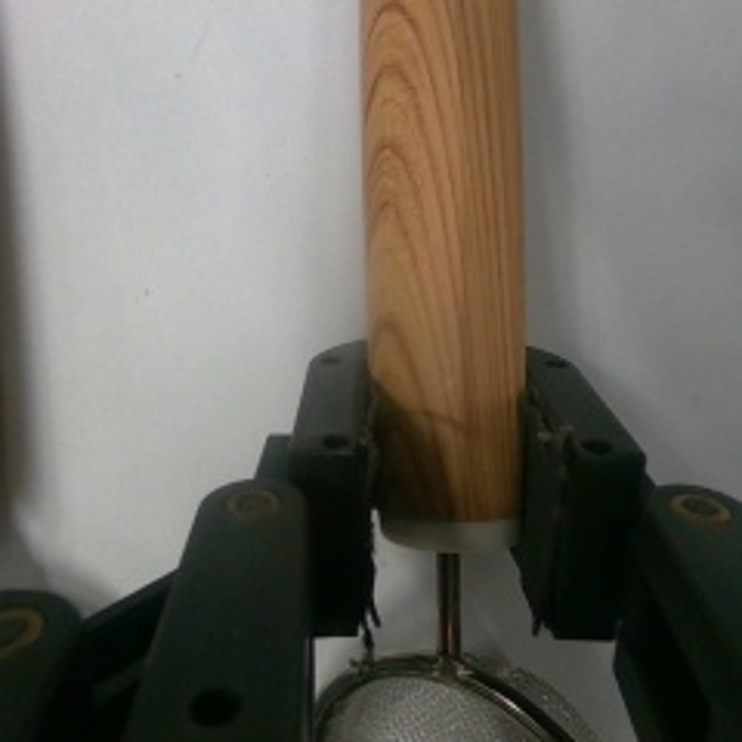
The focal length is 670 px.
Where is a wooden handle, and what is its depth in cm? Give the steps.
Pixel: (440, 134)
Edges: (370, 277), (522, 274)
Size in pixels = sqrt((522 - 370)^2 + (277 - 274)^2) = 152 px
Physical size: about 1.9 cm
Distance = focal length * physical size / size in pixels = 670 * 1.9 / 152 = 8.4 cm
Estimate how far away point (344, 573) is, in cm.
7.9
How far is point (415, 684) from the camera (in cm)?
9.1
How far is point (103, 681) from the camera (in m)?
0.064
